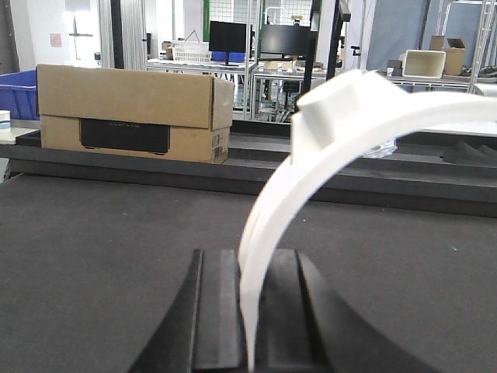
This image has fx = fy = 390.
Input: Could you tell me how long the cardboard box seen at [165, 116] is in the real world? Answer in meters.
Output: 0.49 m
Input: For a 0.4 m opening, is the cardboard box seen at [165, 116] narrow enough?
Output: yep
Input: What distance separates the cardboard box seen at [165, 116] from the camera? Answer in meters.
Output: 0.95 m
Input: What's the depth to the blue bin seen at [19, 104]? Answer in meters.
Output: 1.60 m
